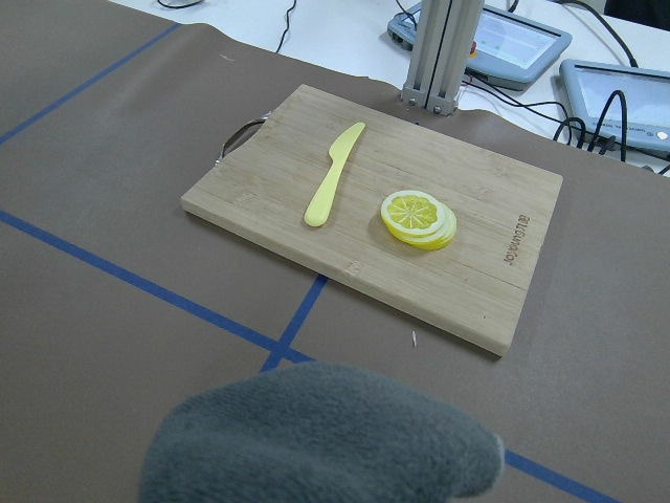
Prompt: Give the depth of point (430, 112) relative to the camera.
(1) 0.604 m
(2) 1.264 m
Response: (1) 0.604 m

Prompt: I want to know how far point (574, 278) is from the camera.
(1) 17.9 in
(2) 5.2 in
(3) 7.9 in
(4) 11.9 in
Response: (1) 17.9 in

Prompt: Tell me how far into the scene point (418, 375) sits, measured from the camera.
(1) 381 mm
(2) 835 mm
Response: (1) 381 mm

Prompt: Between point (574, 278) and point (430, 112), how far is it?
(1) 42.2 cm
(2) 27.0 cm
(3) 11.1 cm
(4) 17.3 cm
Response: (2) 27.0 cm

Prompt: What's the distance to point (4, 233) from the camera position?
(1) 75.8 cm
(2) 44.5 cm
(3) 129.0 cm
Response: (2) 44.5 cm

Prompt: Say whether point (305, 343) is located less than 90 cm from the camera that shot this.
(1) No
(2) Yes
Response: (2) Yes

